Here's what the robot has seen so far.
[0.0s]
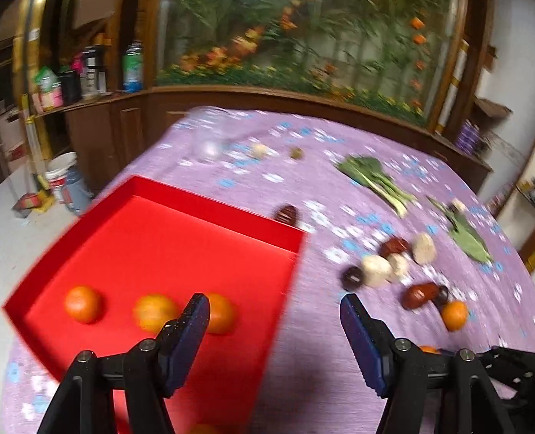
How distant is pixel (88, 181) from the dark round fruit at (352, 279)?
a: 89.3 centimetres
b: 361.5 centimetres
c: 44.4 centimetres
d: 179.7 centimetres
d

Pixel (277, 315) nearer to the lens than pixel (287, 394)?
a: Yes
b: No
b

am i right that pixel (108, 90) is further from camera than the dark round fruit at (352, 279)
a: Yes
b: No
a

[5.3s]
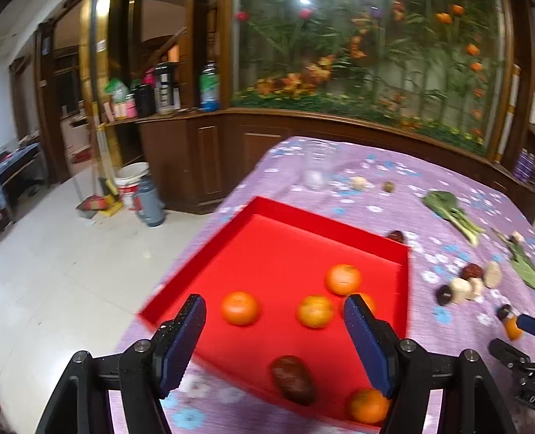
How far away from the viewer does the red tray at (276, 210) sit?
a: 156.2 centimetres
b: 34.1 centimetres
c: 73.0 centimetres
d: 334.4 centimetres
b

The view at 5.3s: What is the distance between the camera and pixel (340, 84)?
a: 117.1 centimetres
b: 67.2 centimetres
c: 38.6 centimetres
a

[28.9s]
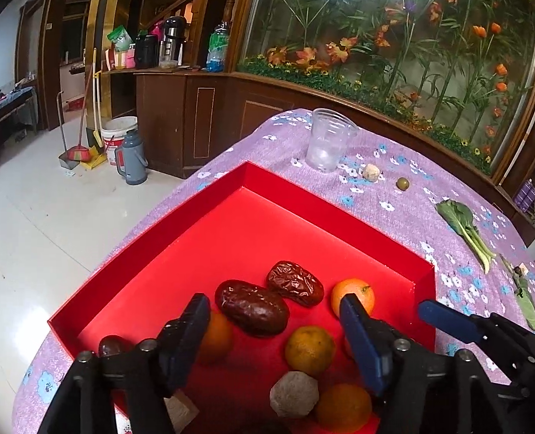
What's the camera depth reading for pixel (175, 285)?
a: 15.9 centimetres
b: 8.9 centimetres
a

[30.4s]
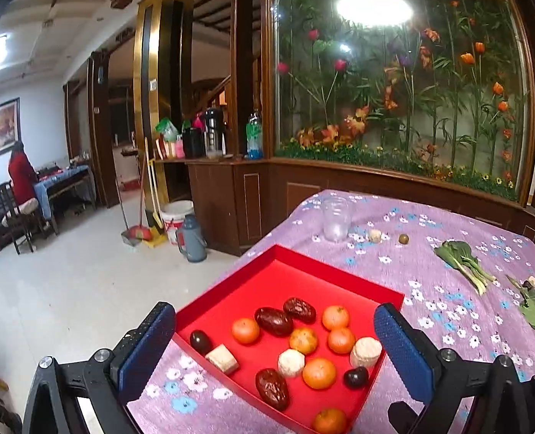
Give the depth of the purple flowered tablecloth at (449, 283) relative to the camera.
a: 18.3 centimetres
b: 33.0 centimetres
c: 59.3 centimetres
b

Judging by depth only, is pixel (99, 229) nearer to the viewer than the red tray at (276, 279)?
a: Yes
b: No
b

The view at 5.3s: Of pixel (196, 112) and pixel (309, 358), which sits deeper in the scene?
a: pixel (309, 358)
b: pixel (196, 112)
b

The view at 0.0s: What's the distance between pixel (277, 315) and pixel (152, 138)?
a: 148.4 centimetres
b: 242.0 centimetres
a

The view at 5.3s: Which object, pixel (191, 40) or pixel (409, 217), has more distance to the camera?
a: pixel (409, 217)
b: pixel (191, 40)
b

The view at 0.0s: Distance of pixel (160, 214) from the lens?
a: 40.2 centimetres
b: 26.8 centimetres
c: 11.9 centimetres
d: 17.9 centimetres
b

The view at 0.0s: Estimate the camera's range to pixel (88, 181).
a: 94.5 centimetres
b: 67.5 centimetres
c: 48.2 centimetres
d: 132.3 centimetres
d

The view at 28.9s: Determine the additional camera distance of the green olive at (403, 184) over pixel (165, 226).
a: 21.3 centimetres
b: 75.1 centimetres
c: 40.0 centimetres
a

